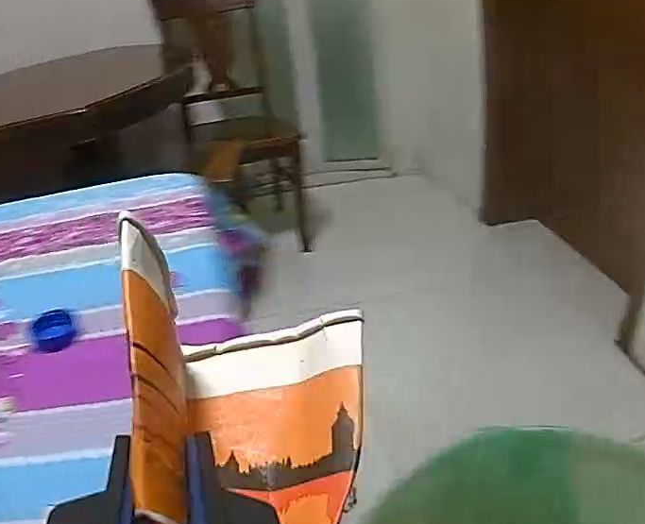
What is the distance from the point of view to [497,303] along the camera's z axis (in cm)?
163.8

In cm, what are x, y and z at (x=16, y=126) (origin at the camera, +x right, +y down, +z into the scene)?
(-59.5, -28.8, 102.7)

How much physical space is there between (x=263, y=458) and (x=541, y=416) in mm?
1258

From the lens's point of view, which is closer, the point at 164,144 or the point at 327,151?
the point at 164,144

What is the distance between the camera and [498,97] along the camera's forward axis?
6.116ft

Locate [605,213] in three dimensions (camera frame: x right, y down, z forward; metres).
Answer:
(0.917, -0.167, 1.695)

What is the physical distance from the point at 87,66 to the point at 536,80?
4.838 ft

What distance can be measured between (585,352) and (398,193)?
113.1 cm

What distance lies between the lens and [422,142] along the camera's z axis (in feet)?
8.145

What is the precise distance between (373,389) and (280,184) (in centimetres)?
107.0

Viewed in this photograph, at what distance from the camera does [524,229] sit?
2029 millimetres

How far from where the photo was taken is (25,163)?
1087mm

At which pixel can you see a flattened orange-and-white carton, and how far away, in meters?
(255,436), 0.137 meters

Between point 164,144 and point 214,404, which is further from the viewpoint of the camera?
point 164,144

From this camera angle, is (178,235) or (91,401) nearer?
(91,401)

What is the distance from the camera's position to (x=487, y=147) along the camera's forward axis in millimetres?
1952

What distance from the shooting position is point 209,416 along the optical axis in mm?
138

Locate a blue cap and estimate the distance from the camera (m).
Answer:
[53,331], 0.380 m

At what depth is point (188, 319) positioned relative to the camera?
0.407 m
